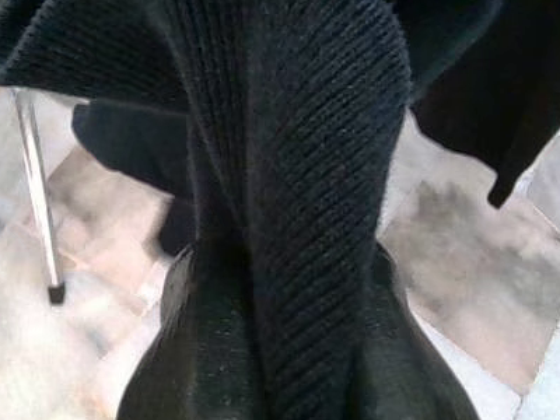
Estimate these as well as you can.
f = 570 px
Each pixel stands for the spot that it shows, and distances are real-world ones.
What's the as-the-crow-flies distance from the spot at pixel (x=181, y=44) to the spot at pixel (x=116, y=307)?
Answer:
Just about 88 centimeters.
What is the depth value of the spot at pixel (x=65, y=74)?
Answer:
Its depth is about 7 centimeters.
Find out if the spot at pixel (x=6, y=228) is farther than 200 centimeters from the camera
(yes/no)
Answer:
No
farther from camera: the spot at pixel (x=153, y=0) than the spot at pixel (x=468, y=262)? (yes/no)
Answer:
No
